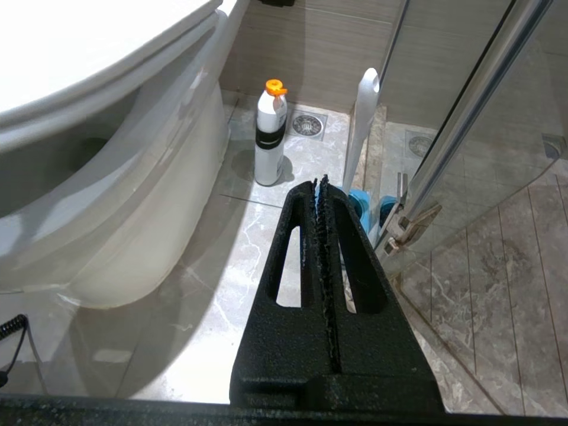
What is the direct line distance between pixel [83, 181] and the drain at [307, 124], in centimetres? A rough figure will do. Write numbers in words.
Sixty-five centimetres.
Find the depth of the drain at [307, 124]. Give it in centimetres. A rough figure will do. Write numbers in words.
Ninety-one centimetres.
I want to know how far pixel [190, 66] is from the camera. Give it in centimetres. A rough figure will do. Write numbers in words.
Forty-three centimetres.
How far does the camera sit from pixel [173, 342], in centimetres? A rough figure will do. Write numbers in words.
Sixty centimetres.
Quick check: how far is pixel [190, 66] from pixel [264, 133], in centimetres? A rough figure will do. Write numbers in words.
Twenty-five centimetres.
